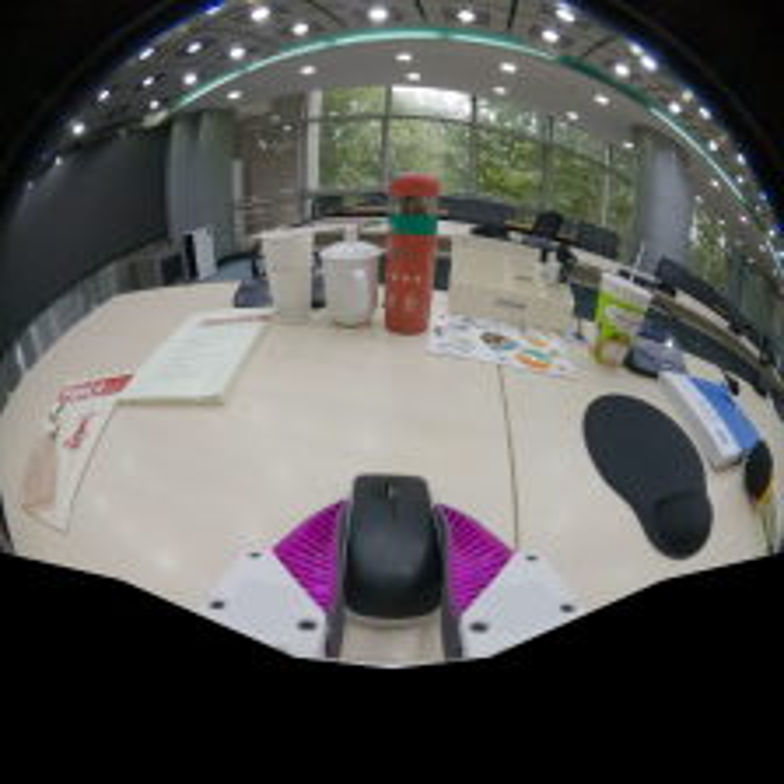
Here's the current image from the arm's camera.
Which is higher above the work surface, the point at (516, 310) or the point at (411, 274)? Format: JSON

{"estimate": "point at (411, 274)"}

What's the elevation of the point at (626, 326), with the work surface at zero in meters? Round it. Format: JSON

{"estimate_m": 0.08}

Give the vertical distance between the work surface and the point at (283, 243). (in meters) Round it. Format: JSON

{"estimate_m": 0.13}

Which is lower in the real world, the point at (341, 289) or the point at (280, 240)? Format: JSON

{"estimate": "point at (341, 289)"}

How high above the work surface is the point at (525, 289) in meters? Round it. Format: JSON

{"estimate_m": 0.06}

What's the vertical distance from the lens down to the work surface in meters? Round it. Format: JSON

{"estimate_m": 0.19}

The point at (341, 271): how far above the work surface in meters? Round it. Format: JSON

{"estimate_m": 0.09}

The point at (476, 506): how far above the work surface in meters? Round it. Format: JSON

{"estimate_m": 0.00}

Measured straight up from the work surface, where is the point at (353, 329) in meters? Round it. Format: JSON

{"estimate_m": 0.00}

